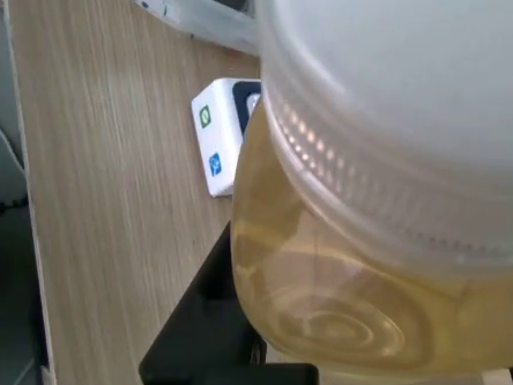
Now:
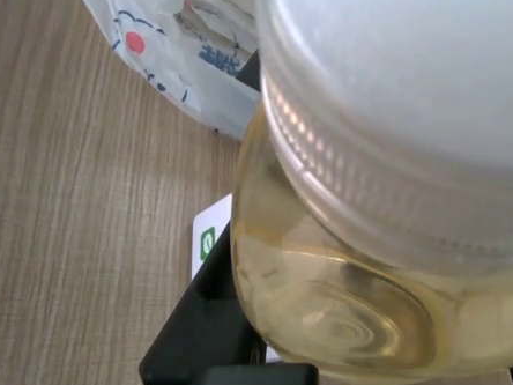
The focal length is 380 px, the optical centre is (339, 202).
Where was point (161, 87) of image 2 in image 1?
[144, 4]
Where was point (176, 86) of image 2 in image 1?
[157, 4]
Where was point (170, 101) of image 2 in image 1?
[155, 16]
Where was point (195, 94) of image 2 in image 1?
[174, 9]
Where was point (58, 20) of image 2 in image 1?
out of view
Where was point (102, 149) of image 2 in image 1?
[117, 58]
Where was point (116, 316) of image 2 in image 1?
[157, 167]
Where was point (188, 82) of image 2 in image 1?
[167, 0]
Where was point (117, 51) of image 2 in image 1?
out of view
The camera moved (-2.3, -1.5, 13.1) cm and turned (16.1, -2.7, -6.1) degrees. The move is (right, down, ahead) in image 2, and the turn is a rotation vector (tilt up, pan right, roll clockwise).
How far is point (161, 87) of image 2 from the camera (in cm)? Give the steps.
Match in image 1: (144, 4)
Lens distortion: small
Without the rotation = (144, 4) rotated by (-16.1, 2.7, 6.1) degrees = (198, 112)
Parallax in x = 198 - 161 = 37 px
Pixels from centre = 198 - 339 = -141 px
Depth = (focal length * move right - pixels from centre * move ahead) / parallax = (380 * (-2.3) - (-141) * 13.1) / 37 = (-874 - (-1847.1)) / 37 = 973.1 / 37 = 26.3 cm
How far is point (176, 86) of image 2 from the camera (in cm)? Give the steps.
Match in image 1: (157, 4)
Lens distortion: small
Without the rotation = (157, 4) rotated by (-16.1, 2.7, 6.1) degrees = (209, 113)
Parallax in x = 209 - 176 = 33 px
Pixels from centre = 209 - 339 = -130 px
Depth = (focal length * move right - pixels from centre * move ahead) / parallax = (380 * (-2.3) - (-130) * 13.1) / 33 = (-874 - (-1703)) / 33 = 829 / 33 = 25.1 cm
